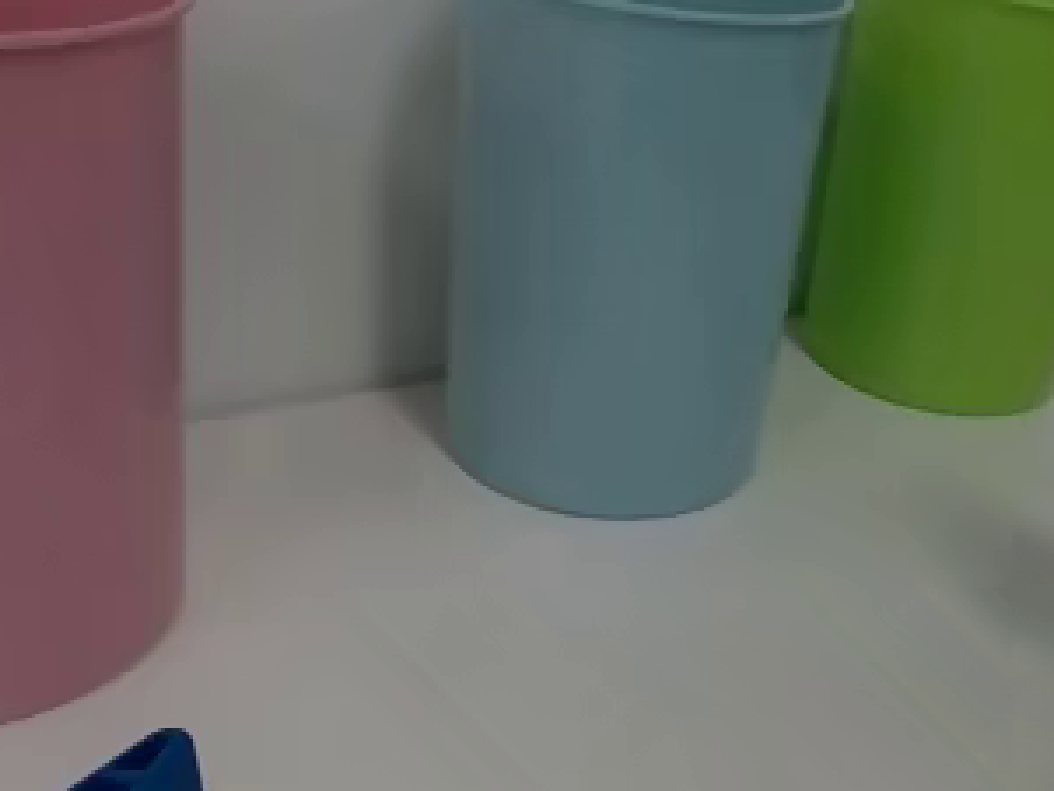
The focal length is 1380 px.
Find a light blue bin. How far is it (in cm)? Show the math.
Location: (628, 190)
Edge pixels: (454, 201), (793, 257)
Size in pixels = √((793 - 454)² + (257 - 201)²) = 344 px
Real size ≈ 13.5 cm
Depth = focal length · real size / size in pixels = 1380 · 13.5 / 344 = 54.2 cm
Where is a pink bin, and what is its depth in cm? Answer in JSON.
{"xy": [33, 127], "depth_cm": 34.4}
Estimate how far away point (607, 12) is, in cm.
46.8
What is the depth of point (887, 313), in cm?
70.7
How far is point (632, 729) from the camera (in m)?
0.458
